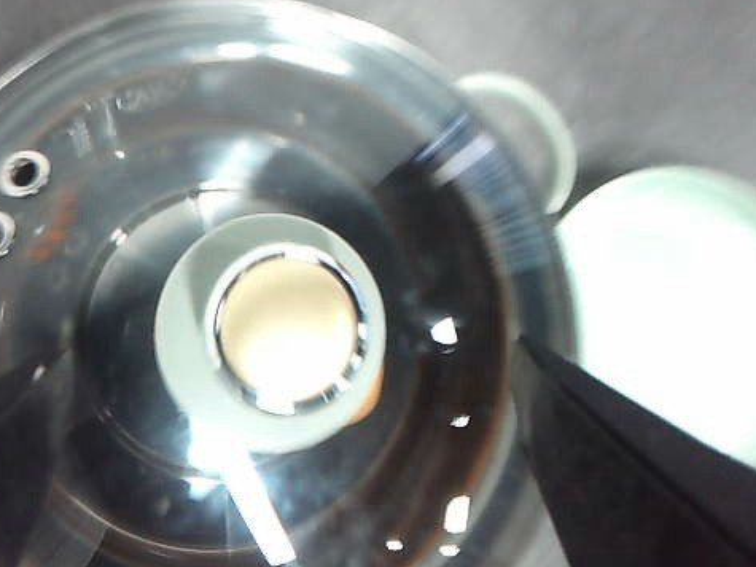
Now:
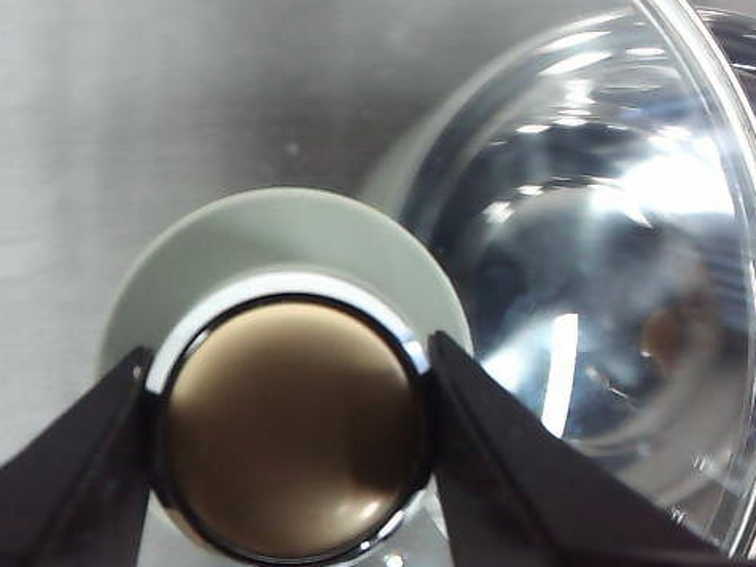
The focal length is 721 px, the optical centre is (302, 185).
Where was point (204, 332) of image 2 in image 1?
moved
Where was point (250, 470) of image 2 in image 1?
moved
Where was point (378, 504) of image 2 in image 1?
moved
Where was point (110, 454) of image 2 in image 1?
on the gripper
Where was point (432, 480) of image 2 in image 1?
on the gripper
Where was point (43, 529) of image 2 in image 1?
on the gripper
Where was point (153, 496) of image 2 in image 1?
on the gripper
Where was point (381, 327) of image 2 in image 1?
moved
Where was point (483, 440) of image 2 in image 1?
on the gripper
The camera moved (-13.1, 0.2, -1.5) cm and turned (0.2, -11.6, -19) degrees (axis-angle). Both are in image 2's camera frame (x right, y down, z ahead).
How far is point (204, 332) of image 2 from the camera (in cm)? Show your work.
In image 1: it moved, so can't triangulate
Depth ≈ 10.5 cm
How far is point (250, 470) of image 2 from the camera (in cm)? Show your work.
In image 1: it moved, so can't triangulate
Depth ≈ 10.2 cm
